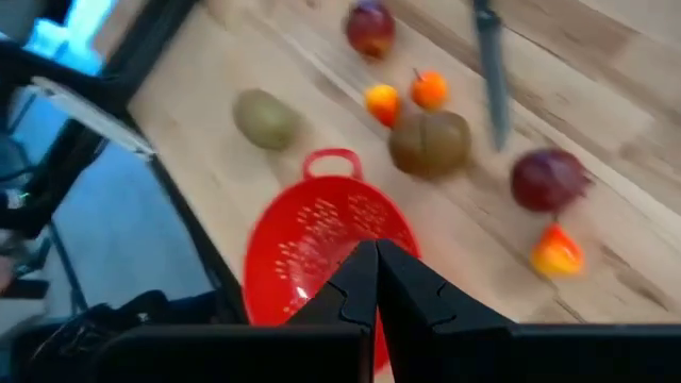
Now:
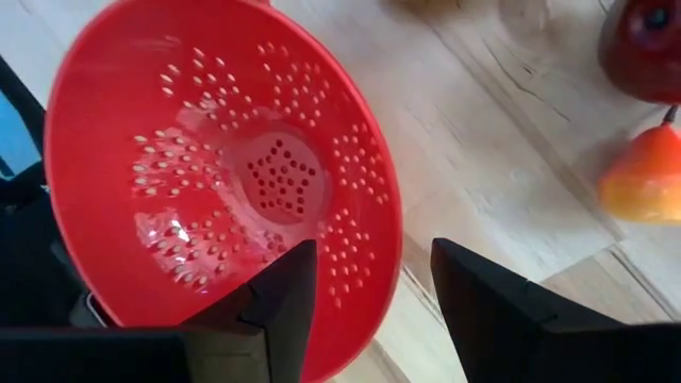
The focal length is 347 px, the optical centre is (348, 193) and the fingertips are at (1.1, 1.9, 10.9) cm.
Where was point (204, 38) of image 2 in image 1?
[324, 195]
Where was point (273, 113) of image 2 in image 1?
[355, 231]
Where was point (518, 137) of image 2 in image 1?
[490, 238]
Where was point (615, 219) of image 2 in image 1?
[552, 280]
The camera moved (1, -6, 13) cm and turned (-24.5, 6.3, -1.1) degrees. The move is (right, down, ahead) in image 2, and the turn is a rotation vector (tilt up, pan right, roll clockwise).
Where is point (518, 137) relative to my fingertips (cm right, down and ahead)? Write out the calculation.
Match in image 1: (490, 238)
Lens distortion: small
With the camera's turn undone = (490, 238) rotated by (24.5, -6.3, 1.1) degrees = (451, 90)
Disparity in x = 451 - 518 = -67 px
Pixels from centre = 451 - 348 = 103 px
Depth = (focal length * move right - pixels from centre * move ahead) / disparity = (347 * 1 - 103 * 13) / (-67) = (347 - 1339) / (-67) = -992 / (-67) = 14.8 cm
Right of the camera = (x - centre x) * depth / focal length = (518 - 348) * 14.8 / 347 = 7.3 cm
Down from the camera = (y - centre y) * depth / focal length = (137 - 193) * 14.8 / 347 = -2.4 cm
Offset = (right, down, depth) - fingertips = (7.3, -2.4, 14.8) - (1.1, 1.9, 10.9) = (6.2, -4.3, 3.9) cm
Between the fingers? no
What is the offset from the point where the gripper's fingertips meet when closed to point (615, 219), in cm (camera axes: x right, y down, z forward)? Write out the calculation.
Match in image 1: (552, 280)
Lens distortion: small
With the camera's turn undone = (552, 280) rotated by (24.5, -6.3, 1.1) degrees = (501, 132)
Disparity in x = 501 - 615 = -114 px
Pixels from centre = 501 - 348 = 153 px
Depth = (focal length * move right - pixels from centre * move ahead) / disparity = (347 * 1 - 153 * 13) / (-114) = (347 - 1989) / (-114) = -1642 / (-114) = 14.4 cm
Right of the camera = (x - centre x) * depth / focal length = (615 - 348) * 14.4 / 347 = 11.1 cm
Down from the camera = (y - centre y) * depth / focal length = (219 - 193) * 14.4 / 347 = 1.1 cm
Offset = (right, down, depth) - fingertips = (11.1, 1.1, 14.4) - (1.1, 1.9, 10.9) = (10.0, -0.8, 3.5) cm
Between the fingers? no
